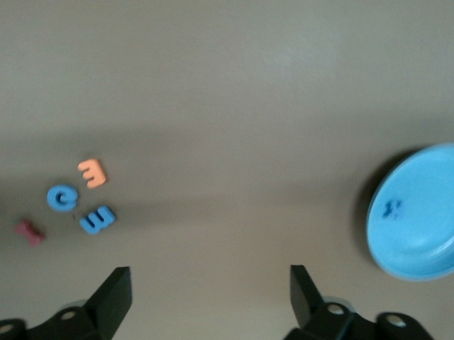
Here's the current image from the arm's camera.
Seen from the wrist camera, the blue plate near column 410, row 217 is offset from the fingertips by 27.6cm right.
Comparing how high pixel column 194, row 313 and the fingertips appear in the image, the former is lower.
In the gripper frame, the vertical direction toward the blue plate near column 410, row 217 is down.
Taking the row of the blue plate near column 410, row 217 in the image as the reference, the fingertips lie below it.
